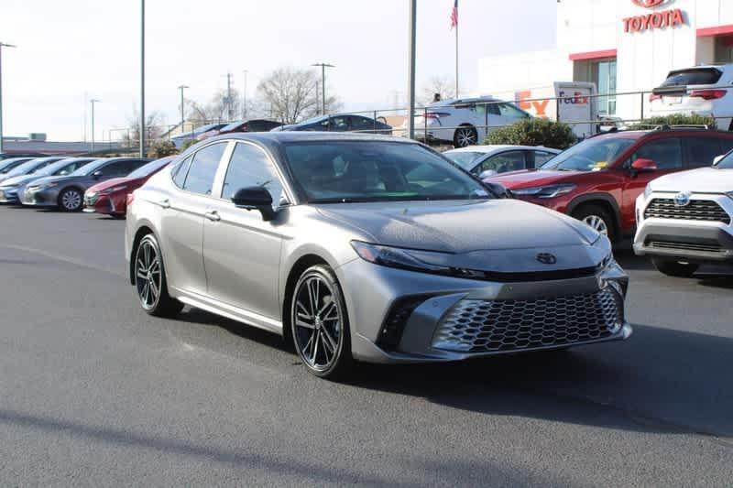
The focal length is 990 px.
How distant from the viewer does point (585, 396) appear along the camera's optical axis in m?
5.64

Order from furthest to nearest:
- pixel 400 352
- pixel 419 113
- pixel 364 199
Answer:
pixel 419 113 → pixel 364 199 → pixel 400 352

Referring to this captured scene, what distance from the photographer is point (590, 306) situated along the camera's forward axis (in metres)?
5.74

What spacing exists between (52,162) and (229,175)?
87.7 ft

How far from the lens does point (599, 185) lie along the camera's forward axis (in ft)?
41.3

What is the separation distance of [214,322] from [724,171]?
5567 mm

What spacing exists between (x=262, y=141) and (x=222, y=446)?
2.83 m

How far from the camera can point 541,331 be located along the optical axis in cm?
556

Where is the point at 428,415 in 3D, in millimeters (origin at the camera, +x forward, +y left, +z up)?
(5297, -332, -921)

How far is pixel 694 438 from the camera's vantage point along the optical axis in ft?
15.9

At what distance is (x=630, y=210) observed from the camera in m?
12.8

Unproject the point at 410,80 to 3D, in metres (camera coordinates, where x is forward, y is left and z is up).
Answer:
(20.11, -0.89, 3.35)

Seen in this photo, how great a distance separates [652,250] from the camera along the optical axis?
1031cm

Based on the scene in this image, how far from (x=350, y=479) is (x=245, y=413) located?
48.6 inches

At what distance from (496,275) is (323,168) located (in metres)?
1.78

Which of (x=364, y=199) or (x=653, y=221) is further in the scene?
(x=653, y=221)

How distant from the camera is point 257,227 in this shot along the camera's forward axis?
21.6 feet

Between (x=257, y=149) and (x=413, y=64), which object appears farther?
(x=413, y=64)

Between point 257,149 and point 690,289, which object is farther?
point 690,289

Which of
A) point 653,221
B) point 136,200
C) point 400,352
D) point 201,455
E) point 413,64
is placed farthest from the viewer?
point 413,64

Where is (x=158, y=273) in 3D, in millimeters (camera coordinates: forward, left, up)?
(8125, 1710, -242)

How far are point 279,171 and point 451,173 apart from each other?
1.33m

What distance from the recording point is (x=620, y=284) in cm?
598
